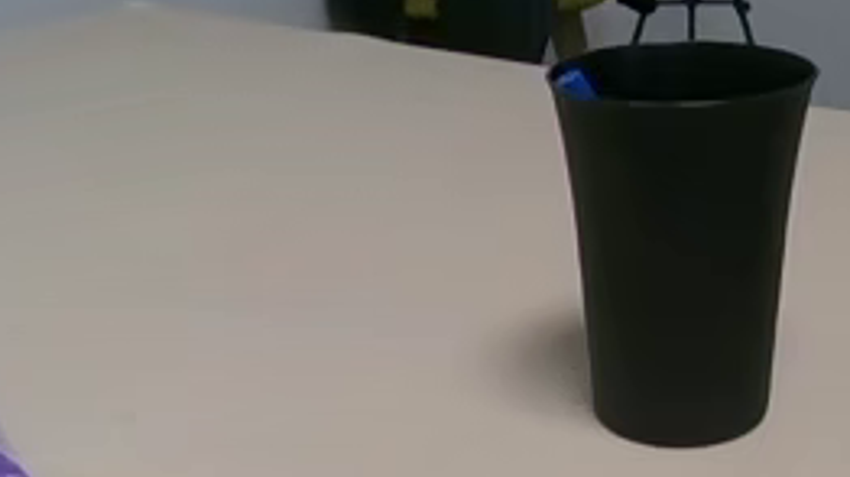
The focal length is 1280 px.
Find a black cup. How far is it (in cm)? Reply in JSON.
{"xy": [679, 134], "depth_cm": 35.5}
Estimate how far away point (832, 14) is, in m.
2.32
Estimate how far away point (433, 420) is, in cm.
43.6
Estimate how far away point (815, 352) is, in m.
0.48
